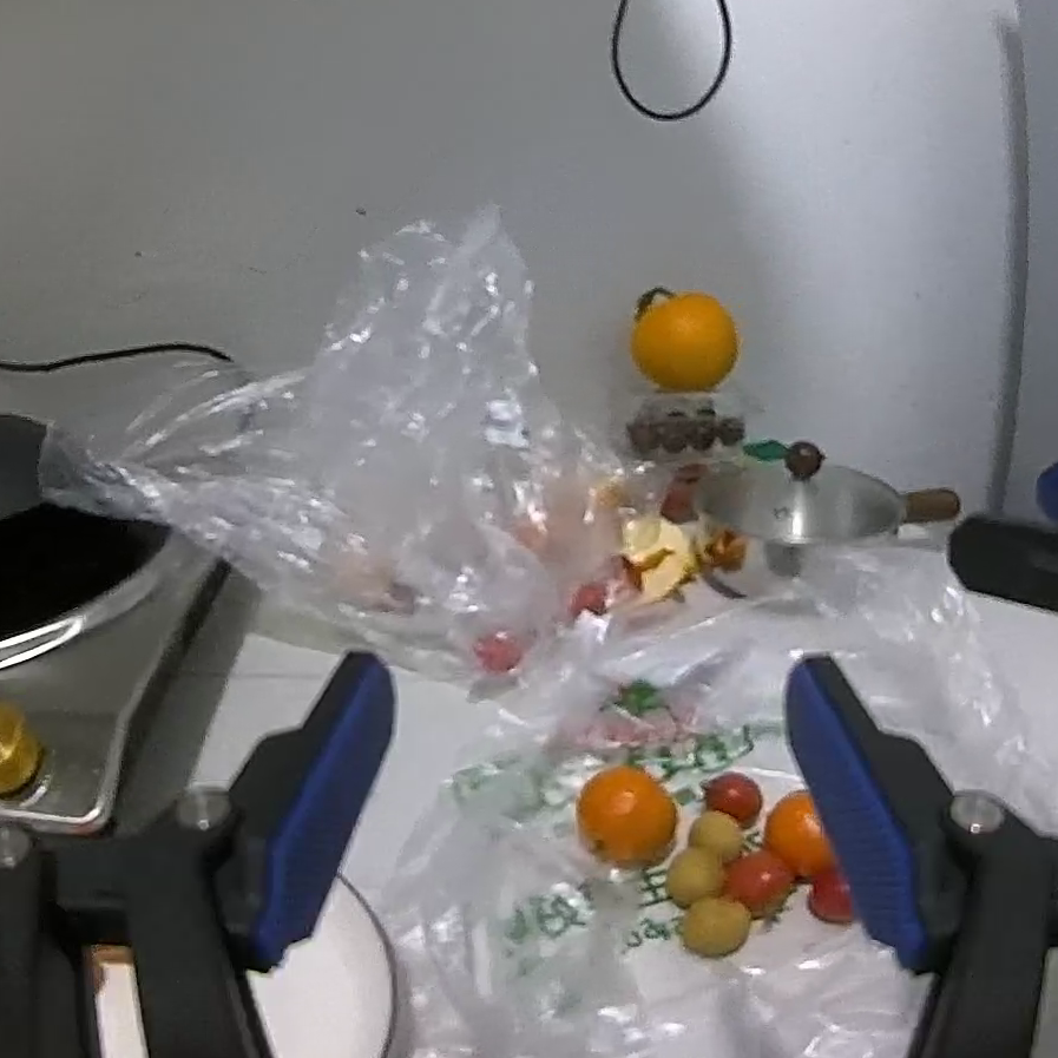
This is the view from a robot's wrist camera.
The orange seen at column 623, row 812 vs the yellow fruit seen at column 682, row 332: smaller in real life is the orange.
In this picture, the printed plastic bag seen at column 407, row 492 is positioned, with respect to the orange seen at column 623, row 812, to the left.
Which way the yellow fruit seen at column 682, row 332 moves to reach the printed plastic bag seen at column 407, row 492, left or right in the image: left.
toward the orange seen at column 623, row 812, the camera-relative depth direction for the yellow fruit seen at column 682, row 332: closer
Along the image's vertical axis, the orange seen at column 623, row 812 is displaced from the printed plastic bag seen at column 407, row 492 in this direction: down.
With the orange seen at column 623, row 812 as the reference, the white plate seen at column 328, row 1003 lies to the left in the picture.
